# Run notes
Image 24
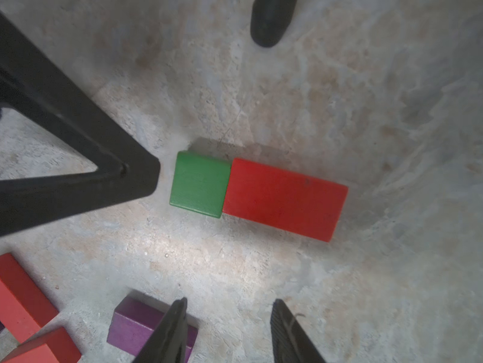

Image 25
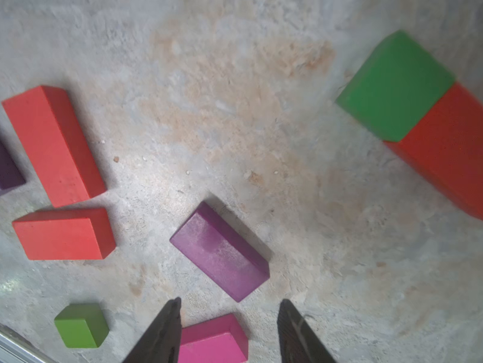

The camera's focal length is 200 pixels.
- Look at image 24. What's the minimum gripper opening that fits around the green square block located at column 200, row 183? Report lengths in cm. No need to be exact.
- 3 centimetres
